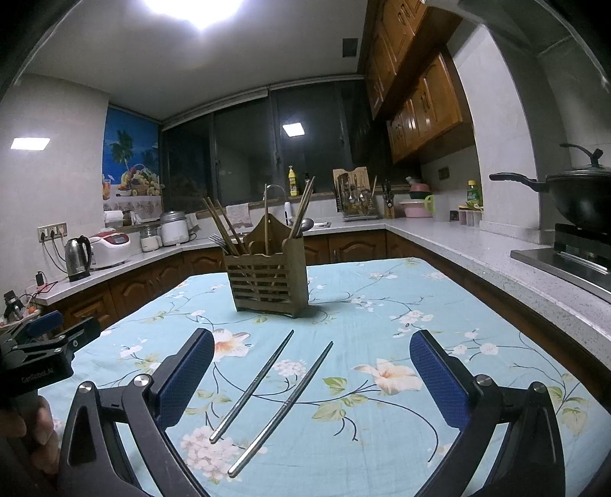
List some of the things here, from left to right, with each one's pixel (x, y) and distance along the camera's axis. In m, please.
- white canister: [150, 241], 1.625 m
- white canister: [173, 230], 1.771 m
- metal chopstick: [225, 423], 0.177 m
- wooden utensil holder: [277, 283], 0.408 m
- yellow bottle: [294, 191], 1.918 m
- metal chopstick: [302, 385], 0.232 m

